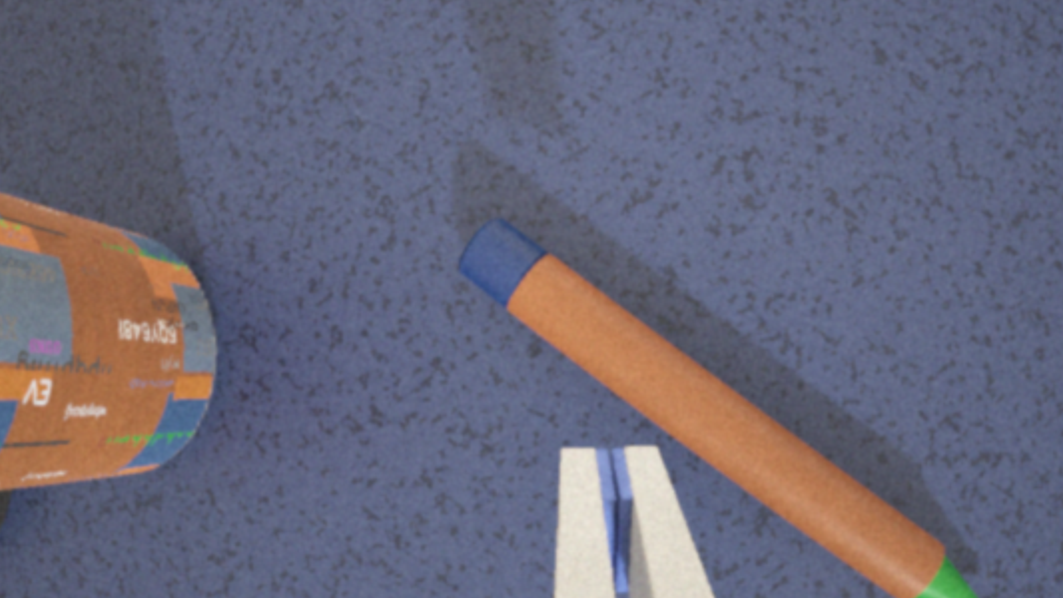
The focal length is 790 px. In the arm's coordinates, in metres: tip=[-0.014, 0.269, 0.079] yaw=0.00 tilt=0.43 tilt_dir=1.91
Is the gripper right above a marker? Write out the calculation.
Marker: pixel (714, 421)
Spot straight below the gripper: (625, 457)
Offset right in the image ≈ 0.020 m
Offset up in the image ≈ 0.009 m
Image right, in the arm's axes = (cos(yaw), sin(yaw)) = (cos(0.00), sin(0.00)) = (1.000, 0.000)
Image up, in the arm's axes = (-sin(yaw), cos(yaw)) = (0.000, 1.000)
Move = offset right * image right + offset up * image up = 0.020 * (1.000, 0.000) + 0.009 * (0.000, 1.000) = (0.020, 0.009) m
Goal = tip + move = (-0.014, 0.269) + (0.020, 0.009) = (0.006, 0.278) m
Distance to move = sqrt(0.020^2 + 0.009^2) = 0.022 m
Lined up (within 0.02 m)? 0.022 >= 0.02, so no
